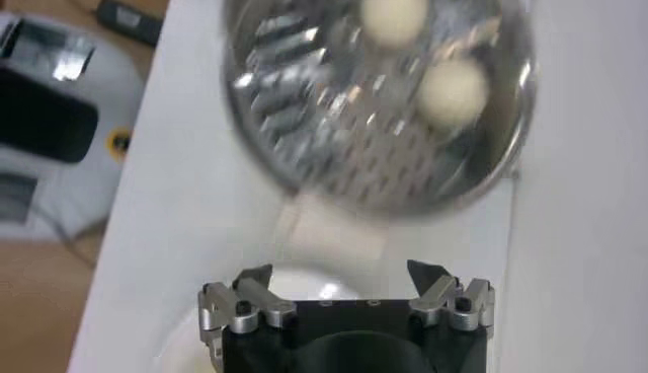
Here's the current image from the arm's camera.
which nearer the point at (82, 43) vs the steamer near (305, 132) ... the steamer near (305, 132)
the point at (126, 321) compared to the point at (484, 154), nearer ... the point at (484, 154)
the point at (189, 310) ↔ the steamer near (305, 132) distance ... 27.3 cm
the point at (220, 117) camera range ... 45.4 cm
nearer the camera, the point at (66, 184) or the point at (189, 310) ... the point at (189, 310)
